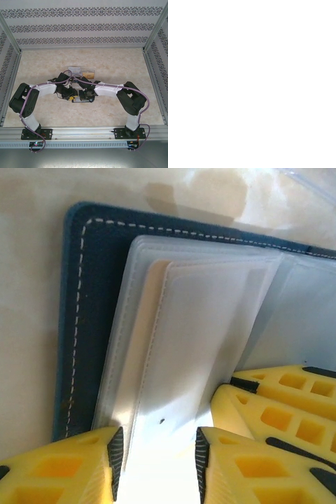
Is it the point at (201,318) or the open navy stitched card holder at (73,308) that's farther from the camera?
point at (201,318)
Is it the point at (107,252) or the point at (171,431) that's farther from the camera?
point at (171,431)
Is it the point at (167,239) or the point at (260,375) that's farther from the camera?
point at (260,375)
